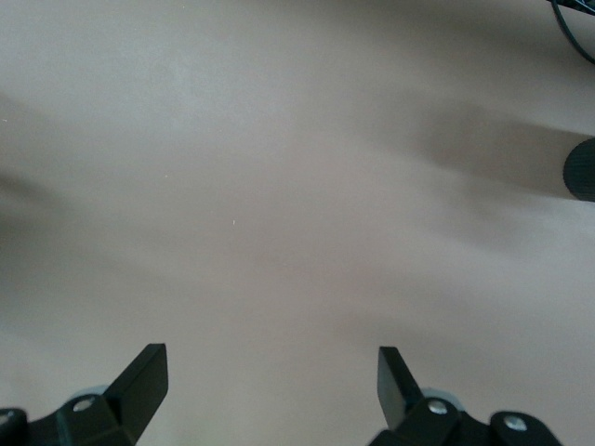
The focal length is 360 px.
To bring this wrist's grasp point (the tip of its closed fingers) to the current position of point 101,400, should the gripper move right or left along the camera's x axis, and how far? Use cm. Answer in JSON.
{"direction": "left", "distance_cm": 5.1}

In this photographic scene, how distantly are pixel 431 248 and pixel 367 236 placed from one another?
4.05 inches

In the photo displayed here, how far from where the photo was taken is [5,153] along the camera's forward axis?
58.2 cm

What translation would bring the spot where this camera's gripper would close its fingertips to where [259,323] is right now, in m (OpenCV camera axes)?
(-0.056, 0.107, 0.439)

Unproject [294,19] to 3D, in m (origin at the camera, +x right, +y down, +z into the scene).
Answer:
(-0.008, -0.302, 0.525)

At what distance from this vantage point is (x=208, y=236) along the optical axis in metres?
0.584

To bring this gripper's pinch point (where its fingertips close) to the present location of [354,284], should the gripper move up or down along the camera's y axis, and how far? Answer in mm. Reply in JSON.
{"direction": "down", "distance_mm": 38}

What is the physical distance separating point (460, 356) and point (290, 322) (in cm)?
28.7

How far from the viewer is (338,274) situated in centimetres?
58.1

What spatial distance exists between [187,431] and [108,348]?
0.674 ft

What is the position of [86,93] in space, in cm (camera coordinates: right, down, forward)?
(-33.4, -20.6, 55.9)

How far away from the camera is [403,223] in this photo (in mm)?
563

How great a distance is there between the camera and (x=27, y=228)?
599 mm

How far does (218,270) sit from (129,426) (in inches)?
18.94

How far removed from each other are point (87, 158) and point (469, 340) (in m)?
0.688

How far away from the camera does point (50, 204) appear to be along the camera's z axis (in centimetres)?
59.1

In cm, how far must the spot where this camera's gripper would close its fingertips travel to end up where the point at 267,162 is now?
42.8

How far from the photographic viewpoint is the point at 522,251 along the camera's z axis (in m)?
0.559

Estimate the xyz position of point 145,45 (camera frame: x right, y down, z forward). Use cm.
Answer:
(-23.5, -27.2, 54.3)

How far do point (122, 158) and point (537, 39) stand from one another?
64.8 centimetres

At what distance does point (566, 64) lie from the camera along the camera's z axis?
51.3 centimetres

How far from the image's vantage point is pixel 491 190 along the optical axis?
0.547 meters
